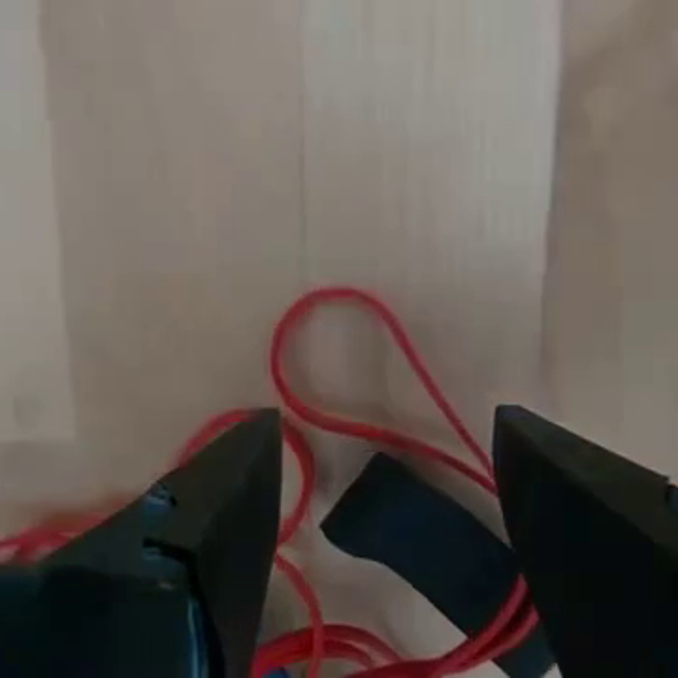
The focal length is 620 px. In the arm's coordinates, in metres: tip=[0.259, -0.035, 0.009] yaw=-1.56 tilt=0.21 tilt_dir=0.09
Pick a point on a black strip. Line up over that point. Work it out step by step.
Black strip: pixel (417, 537)
Going straight down, the gripper lands at: (372, 412)
Offset right in the picture ~ 0.010 m
Offset up in the picture ~ -0.026 m
Picture right, in the arm's axes = (cos(yaw), sin(yaw)) = (cos(-1.56), sin(-1.56)) = (0.011, -1.000)
Picture up, in the arm's axes = (-sin(yaw), cos(yaw)) = (1.000, 0.011)
Move = offset right * picture right + offset up * picture up = 0.010 * (0.011, -1.000) + (-0.026) * (1.000, 0.011) = (-0.026, -0.010) m
New position = tip + move = (0.259, -0.035) + (-0.026, -0.010) = (0.233, -0.045) m
Distance to move = sqrt((-0.026)**2 + (-0.010)**2) = 0.028 m
Lined up before the move (within 0.02 m)? 0.028 >= 0.02, so no
